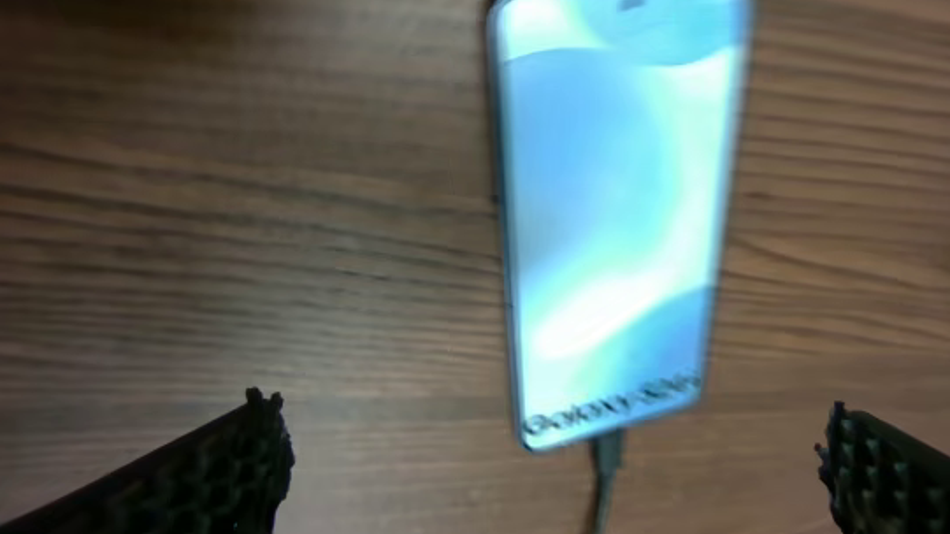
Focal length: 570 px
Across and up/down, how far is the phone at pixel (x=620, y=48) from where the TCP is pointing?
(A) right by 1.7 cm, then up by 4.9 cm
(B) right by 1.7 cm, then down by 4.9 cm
A
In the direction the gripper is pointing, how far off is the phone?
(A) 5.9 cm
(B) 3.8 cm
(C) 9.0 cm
C
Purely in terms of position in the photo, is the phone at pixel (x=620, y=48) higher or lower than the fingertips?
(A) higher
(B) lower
A
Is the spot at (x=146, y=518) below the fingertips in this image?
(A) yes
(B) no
A
